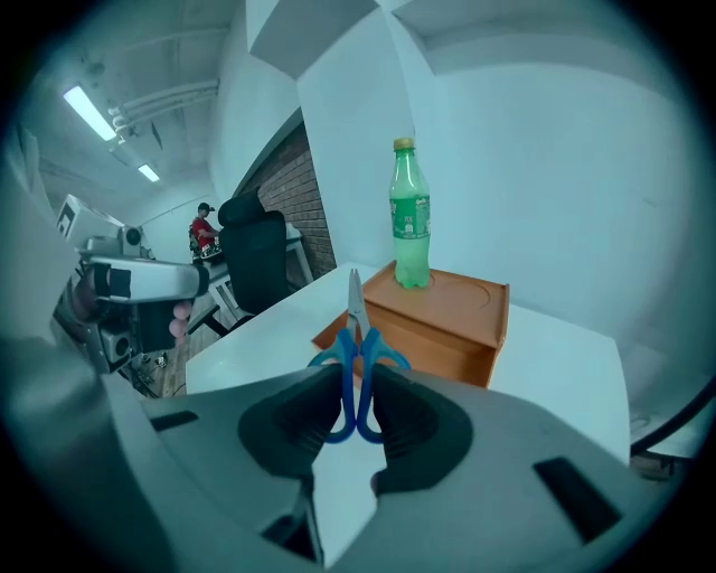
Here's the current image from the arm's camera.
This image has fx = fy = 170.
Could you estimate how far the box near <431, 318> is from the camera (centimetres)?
23.5 cm
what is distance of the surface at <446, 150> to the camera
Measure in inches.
10.1 in
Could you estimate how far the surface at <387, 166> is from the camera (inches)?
14.1 in
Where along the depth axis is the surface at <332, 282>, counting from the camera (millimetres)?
517 mm
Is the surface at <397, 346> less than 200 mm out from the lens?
No
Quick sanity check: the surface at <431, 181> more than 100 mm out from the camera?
Yes
